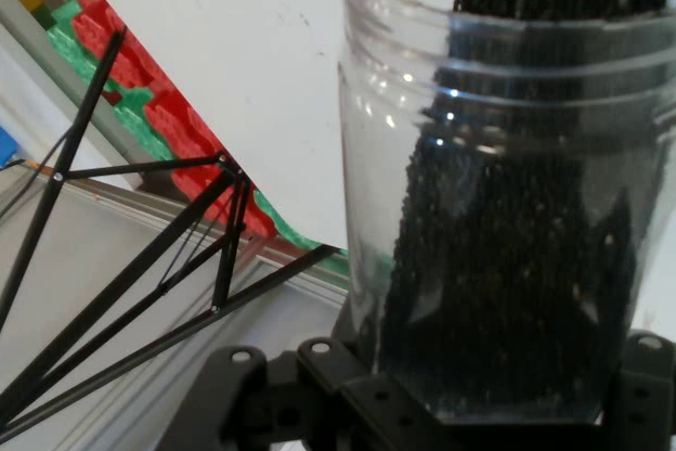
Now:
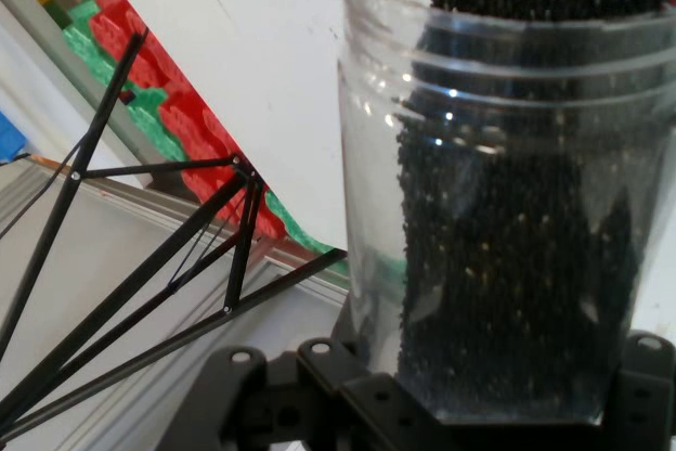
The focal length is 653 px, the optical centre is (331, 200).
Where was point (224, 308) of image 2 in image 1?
[212, 307]
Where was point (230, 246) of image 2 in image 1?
[220, 246]
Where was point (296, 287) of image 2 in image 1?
[286, 285]
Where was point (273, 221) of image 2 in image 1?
[263, 220]
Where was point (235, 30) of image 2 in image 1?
[209, 23]
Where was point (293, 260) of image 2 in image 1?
[284, 258]
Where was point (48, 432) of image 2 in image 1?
[41, 436]
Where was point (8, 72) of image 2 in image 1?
out of view
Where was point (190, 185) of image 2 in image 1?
[180, 186]
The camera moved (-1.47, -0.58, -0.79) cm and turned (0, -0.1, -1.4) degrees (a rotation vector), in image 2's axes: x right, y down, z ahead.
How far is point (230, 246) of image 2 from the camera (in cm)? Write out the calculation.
Match in image 1: (220, 246)
Lens distortion: small
Without the rotation = (220, 246) rotated by (0, 0.1, 1.4) degrees = (220, 243)
Shift in x = 220 - 230 = -10 px
Pixels from centre = 220 - 331 = -111 px
Depth = (focal length * move right - pixels from centre * move ahead) / shift = (653 * (-1.47) - (-111) * (-0.79)) / (-10) = (-959.91 - 87.69) / (-10) = -1047.6 / (-10) = 104.8 cm
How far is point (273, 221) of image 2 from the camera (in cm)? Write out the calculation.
Match in image 1: (263, 220)
Lens distortion: small
Without the rotation = (263, 220) rotated by (0, 0.1, 1.4) degrees = (264, 218)
Shift in x = 264 - 273 = -9 px, too small to triangulate
Depth by eye ~ 103.2 cm
